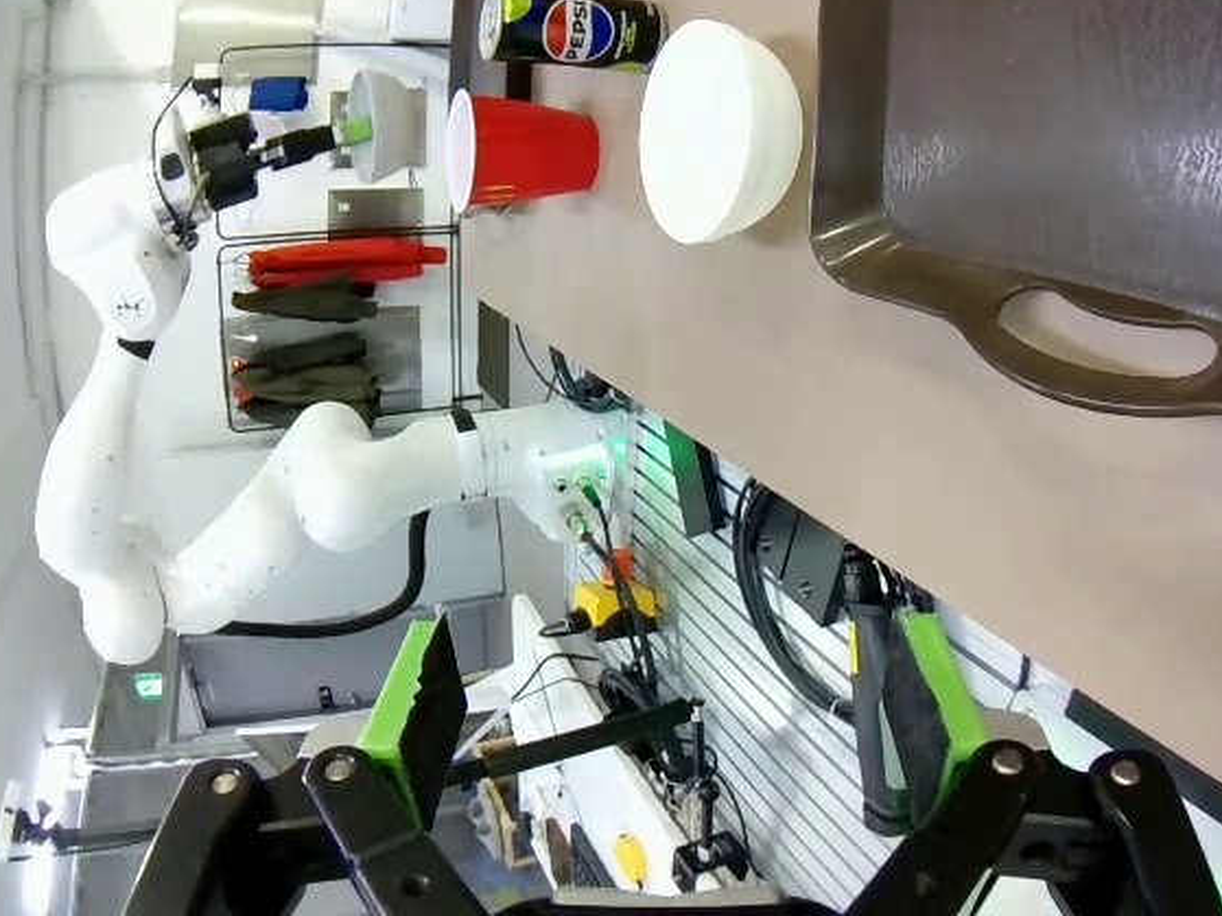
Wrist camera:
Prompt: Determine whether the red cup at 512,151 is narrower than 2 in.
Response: No

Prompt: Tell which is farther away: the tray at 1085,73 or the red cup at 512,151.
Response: The red cup

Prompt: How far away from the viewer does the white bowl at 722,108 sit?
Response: 34.8 cm

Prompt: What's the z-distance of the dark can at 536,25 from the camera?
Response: 44.8 cm

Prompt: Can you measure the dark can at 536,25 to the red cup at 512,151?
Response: 12.7 cm

